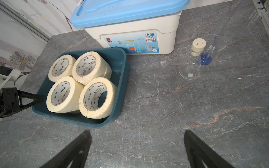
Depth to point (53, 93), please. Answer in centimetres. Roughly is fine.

Roughly 32 centimetres.

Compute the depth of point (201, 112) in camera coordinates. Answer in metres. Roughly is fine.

Roughly 0.25 metres.

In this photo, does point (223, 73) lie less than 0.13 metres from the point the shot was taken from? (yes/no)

No.

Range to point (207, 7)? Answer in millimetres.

Roughly 371 millimetres.

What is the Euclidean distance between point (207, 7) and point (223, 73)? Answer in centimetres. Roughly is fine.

Roughly 27 centimetres.

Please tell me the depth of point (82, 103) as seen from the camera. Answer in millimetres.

Roughly 282 millimetres.

